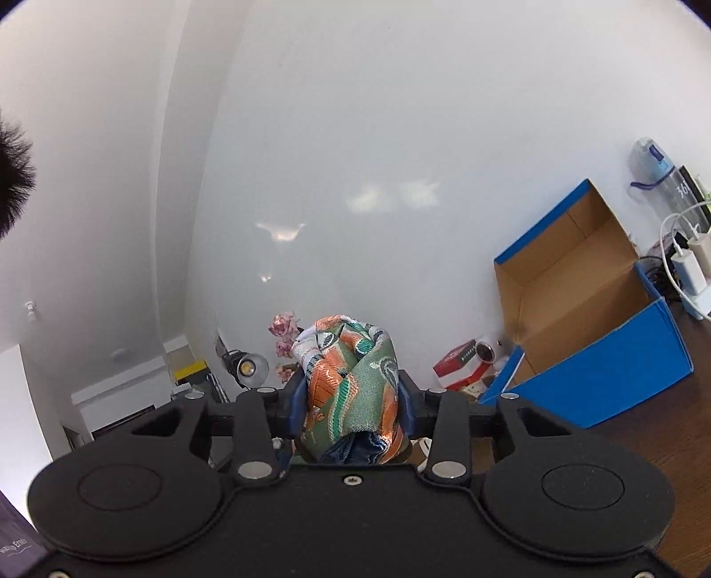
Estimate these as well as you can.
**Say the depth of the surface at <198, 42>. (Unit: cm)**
112.6 cm

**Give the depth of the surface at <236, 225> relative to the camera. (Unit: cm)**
166.3 cm

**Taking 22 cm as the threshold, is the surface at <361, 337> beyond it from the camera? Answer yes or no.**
no

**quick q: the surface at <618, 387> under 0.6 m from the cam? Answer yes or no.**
yes

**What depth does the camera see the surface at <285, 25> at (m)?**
0.951 m

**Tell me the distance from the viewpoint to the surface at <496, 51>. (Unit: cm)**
54.5 cm

